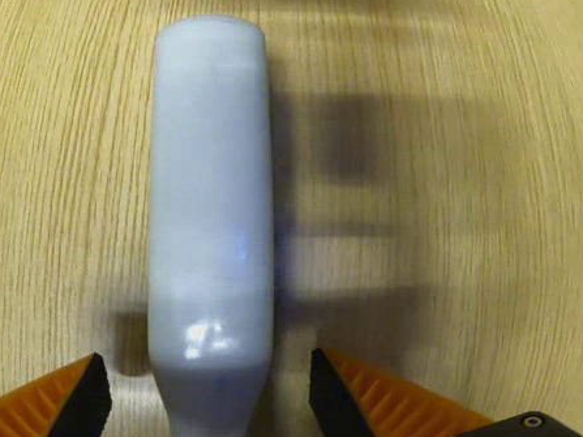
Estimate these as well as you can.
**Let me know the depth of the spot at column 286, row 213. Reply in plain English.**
Roughly 15.2 centimetres from the viewpoint.

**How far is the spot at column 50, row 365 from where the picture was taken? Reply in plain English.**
13.9 centimetres from the camera.

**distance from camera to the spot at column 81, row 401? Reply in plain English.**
Around 10.4 centimetres.

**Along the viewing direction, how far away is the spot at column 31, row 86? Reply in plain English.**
14.9 centimetres, roughly.

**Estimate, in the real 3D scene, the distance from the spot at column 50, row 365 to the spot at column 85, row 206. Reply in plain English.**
About 7.7 centimetres.

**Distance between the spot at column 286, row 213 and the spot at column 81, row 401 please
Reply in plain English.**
Estimated: 10.1 centimetres.

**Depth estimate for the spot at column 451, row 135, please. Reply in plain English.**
Its depth is about 16.1 centimetres.

